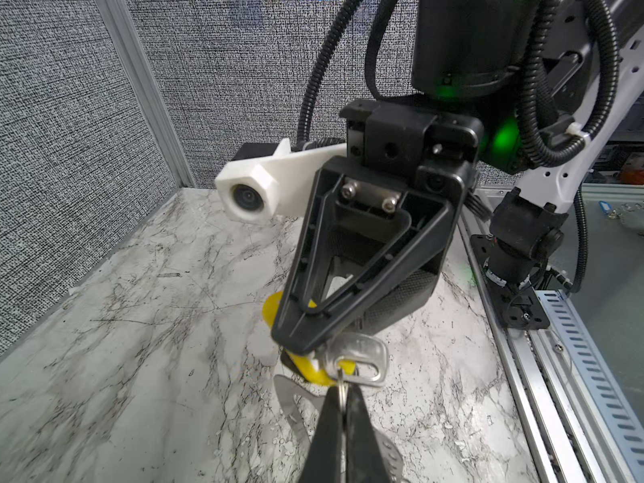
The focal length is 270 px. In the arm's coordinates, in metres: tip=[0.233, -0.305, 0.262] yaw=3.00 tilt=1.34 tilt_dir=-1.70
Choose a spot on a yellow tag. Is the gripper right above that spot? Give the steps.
Yellow tag: at (315, 374)
Spot straight below the gripper: (339, 404)
Gap right in the picture ≈ -0.009 m
Gap up in the picture ≈ 0.014 m
Picture right, in the arm's axes = (cos(yaw), sin(yaw)) = (cos(3.00), sin(3.00)) = (-0.990, 0.141)
Picture up, in the arm's axes = (-sin(yaw), cos(yaw)) = (-0.141, -0.990)
Move = gap right * picture right + gap up * picture up = -0.009 * (-0.990, 0.141) + 0.014 * (-0.141, -0.990) = (0.007, -0.015) m
New position = tip + move = (0.233, -0.305) + (0.007, -0.015) = (0.240, -0.320) m
Distance to move = sqrt(0.007^2 + (-0.015)^2) = 0.017 m
Lined up (within 0.02 m)? 0.017 < 0.02, so yes
